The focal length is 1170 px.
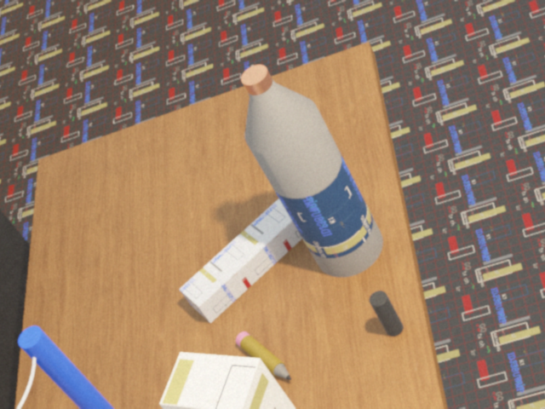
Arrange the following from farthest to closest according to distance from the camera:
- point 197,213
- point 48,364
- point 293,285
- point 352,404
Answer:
point 197,213 → point 293,285 → point 352,404 → point 48,364

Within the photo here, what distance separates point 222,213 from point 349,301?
26.3cm

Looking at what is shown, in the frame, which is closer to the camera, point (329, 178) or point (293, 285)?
point (329, 178)

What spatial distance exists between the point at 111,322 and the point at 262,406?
0.410 m

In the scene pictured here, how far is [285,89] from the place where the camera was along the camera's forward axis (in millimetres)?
1277

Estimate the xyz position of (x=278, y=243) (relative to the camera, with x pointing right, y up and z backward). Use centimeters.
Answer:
(0.8, -4.9, -148.6)

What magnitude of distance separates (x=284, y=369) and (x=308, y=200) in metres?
0.201

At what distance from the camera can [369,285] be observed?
141.9 centimetres

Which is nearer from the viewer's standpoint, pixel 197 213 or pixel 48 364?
pixel 48 364

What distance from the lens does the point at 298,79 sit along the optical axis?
1.713 meters

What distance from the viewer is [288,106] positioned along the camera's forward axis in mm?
1268

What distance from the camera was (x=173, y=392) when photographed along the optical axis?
119.8cm

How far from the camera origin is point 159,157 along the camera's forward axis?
1721 mm

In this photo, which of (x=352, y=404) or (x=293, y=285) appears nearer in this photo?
(x=352, y=404)

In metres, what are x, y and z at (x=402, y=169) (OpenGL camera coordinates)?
(0.303, 0.080, -2.745)

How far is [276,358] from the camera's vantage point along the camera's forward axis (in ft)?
4.533

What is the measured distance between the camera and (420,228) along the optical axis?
8.563 ft

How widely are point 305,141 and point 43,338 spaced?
1.145ft

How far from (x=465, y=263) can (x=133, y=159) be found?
99.8 centimetres

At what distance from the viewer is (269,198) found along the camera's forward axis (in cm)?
157.8

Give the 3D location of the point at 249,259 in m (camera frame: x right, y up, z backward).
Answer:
(-0.029, -0.069, -1.468)

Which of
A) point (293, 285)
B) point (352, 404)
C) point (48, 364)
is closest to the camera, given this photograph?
point (48, 364)

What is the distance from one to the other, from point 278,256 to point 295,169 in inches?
8.81
